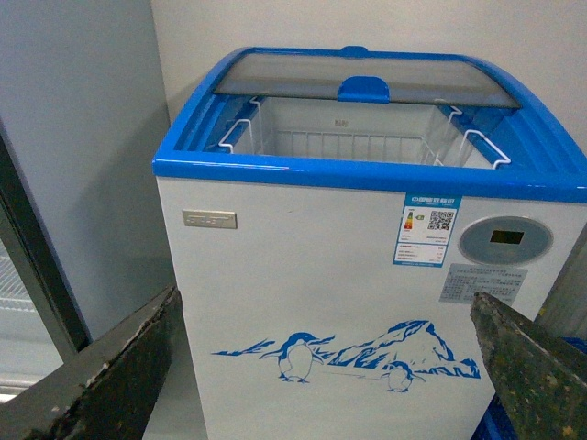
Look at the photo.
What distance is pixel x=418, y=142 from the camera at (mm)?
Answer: 902mm
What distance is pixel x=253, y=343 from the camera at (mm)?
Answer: 576mm
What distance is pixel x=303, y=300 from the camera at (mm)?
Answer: 516mm
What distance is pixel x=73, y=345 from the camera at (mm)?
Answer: 665mm
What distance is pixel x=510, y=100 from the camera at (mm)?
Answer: 563mm
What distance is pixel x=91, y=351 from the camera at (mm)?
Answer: 72mm
